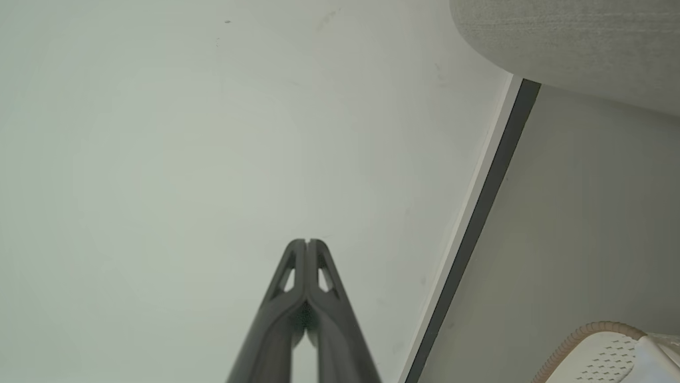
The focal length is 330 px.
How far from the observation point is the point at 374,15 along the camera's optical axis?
0.582 meters

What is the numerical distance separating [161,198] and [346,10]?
0.504m

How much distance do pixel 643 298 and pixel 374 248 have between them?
474mm

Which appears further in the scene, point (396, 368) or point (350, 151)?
point (396, 368)

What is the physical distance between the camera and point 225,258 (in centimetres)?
73.6

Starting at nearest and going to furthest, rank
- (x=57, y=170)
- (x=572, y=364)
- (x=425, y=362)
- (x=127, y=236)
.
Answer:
(x=572, y=364), (x=57, y=170), (x=127, y=236), (x=425, y=362)

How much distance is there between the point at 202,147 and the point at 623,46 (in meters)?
0.605

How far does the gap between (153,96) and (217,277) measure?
423mm

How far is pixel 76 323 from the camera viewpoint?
754 millimetres

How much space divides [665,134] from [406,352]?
796 millimetres

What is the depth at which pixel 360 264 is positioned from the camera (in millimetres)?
797

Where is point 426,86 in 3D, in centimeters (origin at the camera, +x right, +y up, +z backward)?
(15.8, 19.4, -64.4)

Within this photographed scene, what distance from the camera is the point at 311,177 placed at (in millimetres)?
685

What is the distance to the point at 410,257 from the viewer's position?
0.810 metres

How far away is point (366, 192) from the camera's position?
0.718 m

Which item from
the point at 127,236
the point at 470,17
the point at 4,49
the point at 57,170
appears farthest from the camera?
the point at 127,236

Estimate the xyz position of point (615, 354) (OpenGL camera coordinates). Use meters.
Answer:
(0.335, -0.197, -0.387)

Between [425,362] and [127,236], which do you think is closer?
[127,236]

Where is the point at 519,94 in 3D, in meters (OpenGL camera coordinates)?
(0.342, 0.184, -0.668)

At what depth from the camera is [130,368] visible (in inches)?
33.34

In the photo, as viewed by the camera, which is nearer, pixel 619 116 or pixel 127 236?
pixel 619 116

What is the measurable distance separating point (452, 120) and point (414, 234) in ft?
0.871

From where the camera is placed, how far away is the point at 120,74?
55.1 cm
